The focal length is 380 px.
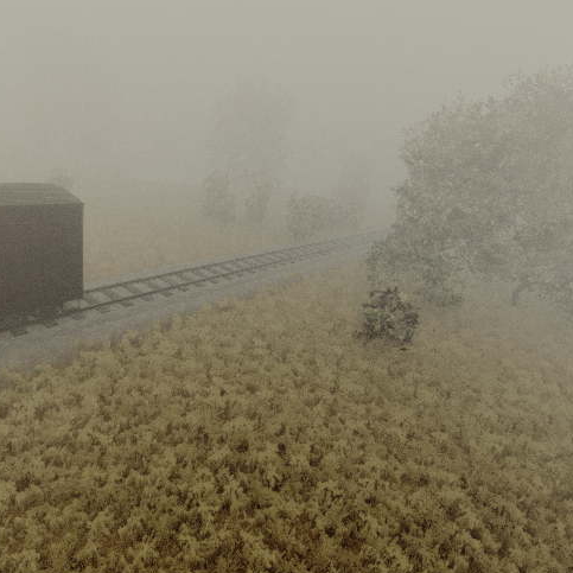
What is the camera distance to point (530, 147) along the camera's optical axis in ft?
65.9

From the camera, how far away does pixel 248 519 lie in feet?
31.1

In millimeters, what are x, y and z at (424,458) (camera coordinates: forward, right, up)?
(11898, 4148, -5122)

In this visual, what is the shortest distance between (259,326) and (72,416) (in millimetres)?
8541

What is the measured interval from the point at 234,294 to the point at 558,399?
1544cm

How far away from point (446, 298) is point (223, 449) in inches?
605

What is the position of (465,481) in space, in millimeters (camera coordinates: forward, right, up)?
(11822, 5344, -5740)

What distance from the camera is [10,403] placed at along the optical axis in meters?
11.4

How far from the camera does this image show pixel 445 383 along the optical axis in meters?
15.8

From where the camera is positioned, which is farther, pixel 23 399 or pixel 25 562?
pixel 23 399

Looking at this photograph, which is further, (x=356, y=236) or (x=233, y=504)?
(x=356, y=236)

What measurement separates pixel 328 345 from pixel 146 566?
1003 cm

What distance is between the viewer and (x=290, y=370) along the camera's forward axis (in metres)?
14.9

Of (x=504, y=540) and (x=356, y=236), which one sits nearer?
(x=504, y=540)

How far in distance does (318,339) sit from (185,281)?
7928 mm

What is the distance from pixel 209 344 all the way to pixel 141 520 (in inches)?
298

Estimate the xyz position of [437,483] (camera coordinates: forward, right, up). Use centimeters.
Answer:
(1124, 427, -552)

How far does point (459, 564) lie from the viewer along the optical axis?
919cm

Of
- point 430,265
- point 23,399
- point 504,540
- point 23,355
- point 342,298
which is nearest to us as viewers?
point 504,540

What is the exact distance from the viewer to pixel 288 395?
44.4 feet

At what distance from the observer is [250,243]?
31349 millimetres

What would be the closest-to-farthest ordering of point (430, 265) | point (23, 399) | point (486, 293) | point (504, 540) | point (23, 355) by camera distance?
point (504, 540) → point (23, 399) → point (23, 355) → point (430, 265) → point (486, 293)
